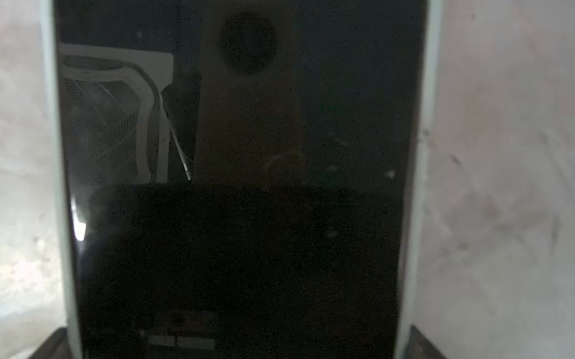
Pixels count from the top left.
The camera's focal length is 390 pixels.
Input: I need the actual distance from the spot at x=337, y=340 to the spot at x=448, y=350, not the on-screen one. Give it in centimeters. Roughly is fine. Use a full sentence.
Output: As the crow flies, the spot at x=337, y=340 to the spot at x=448, y=350 is 4 centimeters.
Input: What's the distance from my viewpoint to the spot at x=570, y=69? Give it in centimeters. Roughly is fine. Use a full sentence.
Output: From where the picture was taken, the spot at x=570, y=69 is about 10 centimeters away.
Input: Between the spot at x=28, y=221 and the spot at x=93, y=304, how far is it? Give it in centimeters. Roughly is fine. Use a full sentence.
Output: The direct distance between the spot at x=93, y=304 and the spot at x=28, y=221 works out to 3 centimeters.
